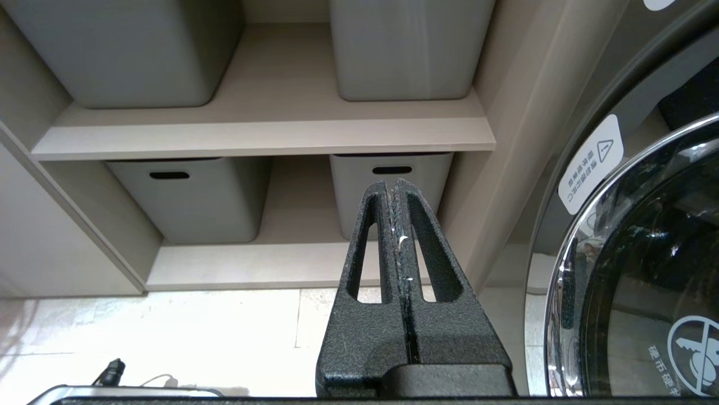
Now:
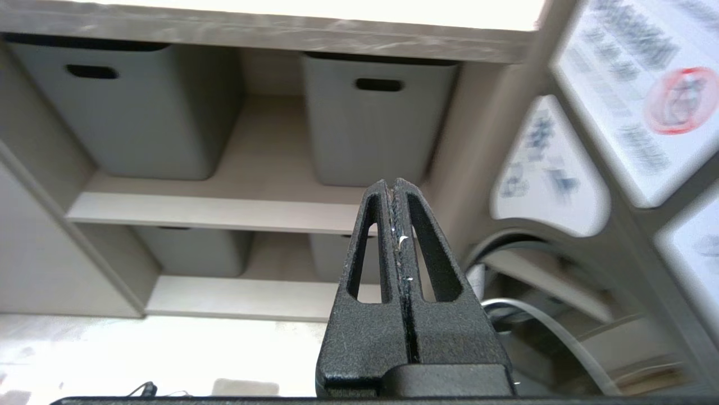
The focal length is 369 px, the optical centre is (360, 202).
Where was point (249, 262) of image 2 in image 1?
[262, 223]
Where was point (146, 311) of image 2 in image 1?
[147, 287]
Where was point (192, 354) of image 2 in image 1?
[204, 332]
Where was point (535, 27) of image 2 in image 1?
out of view
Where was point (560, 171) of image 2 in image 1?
out of view
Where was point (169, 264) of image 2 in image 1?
[171, 232]
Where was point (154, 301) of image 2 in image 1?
[156, 275]
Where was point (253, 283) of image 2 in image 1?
[269, 248]
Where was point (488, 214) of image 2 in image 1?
[623, 26]
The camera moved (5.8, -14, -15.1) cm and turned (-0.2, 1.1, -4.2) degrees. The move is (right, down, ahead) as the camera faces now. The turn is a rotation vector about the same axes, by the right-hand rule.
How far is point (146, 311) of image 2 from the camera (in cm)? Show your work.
Match in image 1: (147, 287)
Lens distortion: small
Corrected for the turn = (147, 287) rotated by (0.2, -1.1, 4.2) degrees = (132, 270)
Disparity in y = 270 - 311 = -41 px
Pixels from centre = 270 - 202 = 68 px
Depth = (focal length · move down - pixels from centre · move ahead) / disparity = (369 · (-14) - 68 · (-15.1)) / (-41) = (-5166 - (-1026.8)) / (-41) = -4139.2 / (-41) = 101.0 cm
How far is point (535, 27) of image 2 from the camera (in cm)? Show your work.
Match in image 1: out of view, so can't triangulate
Depth by eye ≈ 37.6 cm
